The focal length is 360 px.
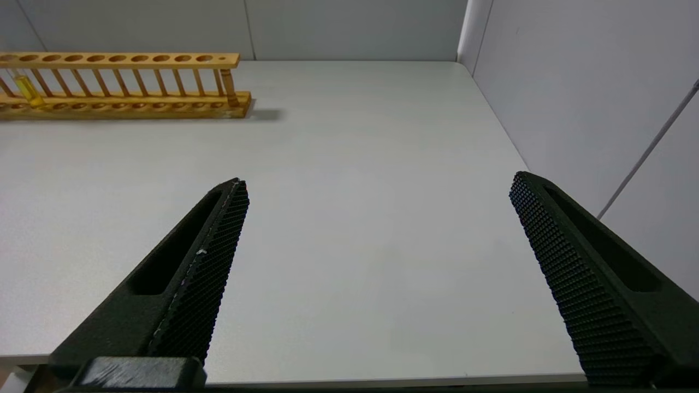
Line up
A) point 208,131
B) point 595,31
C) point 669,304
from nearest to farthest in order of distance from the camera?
point 669,304
point 595,31
point 208,131

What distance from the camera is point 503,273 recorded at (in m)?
0.349

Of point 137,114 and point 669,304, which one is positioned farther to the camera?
point 137,114

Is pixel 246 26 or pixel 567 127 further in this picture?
pixel 246 26

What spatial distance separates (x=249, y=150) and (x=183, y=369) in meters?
0.459

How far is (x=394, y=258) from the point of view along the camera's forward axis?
350 millimetres

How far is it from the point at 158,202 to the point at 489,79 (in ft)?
1.851

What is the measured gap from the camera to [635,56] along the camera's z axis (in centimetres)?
32.8

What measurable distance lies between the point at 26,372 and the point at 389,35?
73.1 cm

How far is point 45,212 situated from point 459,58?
0.752 meters

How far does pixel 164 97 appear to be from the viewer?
0.553 m

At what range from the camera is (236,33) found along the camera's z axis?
70.5 cm

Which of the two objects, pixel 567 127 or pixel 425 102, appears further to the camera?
pixel 425 102

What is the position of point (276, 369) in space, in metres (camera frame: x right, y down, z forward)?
(-0.052, 0.116, 0.243)

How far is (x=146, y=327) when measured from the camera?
0.062 meters

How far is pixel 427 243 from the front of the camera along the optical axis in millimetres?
373

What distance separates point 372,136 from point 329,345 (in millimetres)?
343

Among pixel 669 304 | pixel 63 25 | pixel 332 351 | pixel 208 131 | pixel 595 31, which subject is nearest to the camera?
pixel 669 304

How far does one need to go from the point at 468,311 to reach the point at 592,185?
0.204 meters

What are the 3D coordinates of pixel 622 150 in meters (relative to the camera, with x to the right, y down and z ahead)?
(0.261, -0.049, 0.340)

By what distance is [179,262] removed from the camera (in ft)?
0.282

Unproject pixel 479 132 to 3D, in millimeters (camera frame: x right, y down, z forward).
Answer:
(201, -108, 562)

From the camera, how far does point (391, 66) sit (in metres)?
0.754
